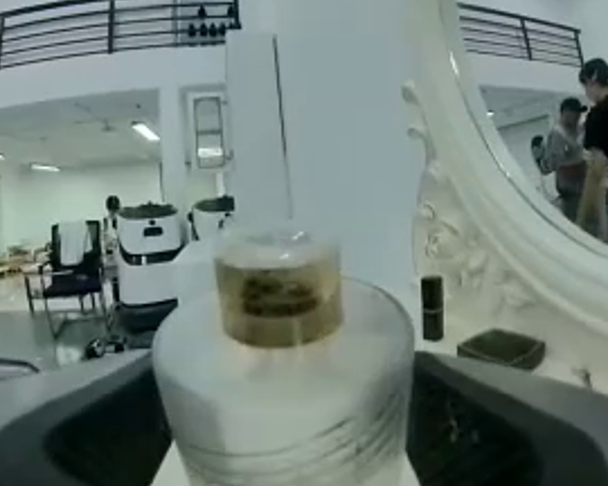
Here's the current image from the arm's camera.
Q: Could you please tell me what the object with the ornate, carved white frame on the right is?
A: A mirror
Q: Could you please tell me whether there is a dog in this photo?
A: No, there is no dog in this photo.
Q: What distance separates the small container located at (x=282, y=417) from the camera, in m?
A: 0.08 metres.
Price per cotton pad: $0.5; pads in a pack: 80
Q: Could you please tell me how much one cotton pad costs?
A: $0.5
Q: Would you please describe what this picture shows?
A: A wide-angle view of a bright indoor space shows a pale cylindrical object with a clear, amber-tinted top held in front of the camera, with an ornate white mirror on the right and a chair and white machines in the background.
Q: Range to pixel (x=93, y=289), in m?
A: 2.71 metres.
Q: What's the length of the vector from the small container located at (x=282, y=417) to pixel (x=127, y=79), in m?
A: 3.84 metres.
